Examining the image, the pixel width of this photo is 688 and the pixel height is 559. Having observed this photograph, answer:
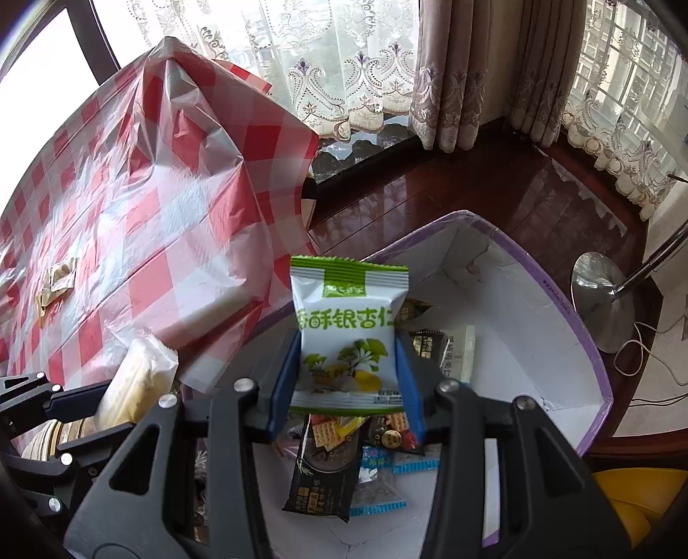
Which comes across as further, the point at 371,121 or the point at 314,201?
the point at 371,121

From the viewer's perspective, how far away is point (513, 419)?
61 mm

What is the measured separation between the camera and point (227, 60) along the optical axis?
0.476 m

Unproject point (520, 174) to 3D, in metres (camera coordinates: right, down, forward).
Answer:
(0.879, -0.475, 1.076)

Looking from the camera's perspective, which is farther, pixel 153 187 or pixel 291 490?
pixel 153 187

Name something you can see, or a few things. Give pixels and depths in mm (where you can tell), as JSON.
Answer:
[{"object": "open box", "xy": [516, 343], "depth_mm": 248}, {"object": "green-and-white snack packet", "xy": [348, 331], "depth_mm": 112}, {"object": "cake", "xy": [138, 382]}]

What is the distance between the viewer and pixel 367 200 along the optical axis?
3.321ft

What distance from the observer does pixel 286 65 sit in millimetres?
648

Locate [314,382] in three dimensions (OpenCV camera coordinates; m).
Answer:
(-0.014, 0.049, 0.107)

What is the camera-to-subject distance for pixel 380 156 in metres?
0.995

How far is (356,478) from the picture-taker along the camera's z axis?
0.639 ft

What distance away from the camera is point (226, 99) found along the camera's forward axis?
25.6 cm

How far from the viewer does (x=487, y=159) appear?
1108mm

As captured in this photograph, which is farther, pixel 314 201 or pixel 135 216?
pixel 314 201

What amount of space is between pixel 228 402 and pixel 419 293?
266 millimetres

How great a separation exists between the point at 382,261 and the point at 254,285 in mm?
102

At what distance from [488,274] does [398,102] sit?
0.974m

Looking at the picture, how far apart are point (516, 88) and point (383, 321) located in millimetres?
1449
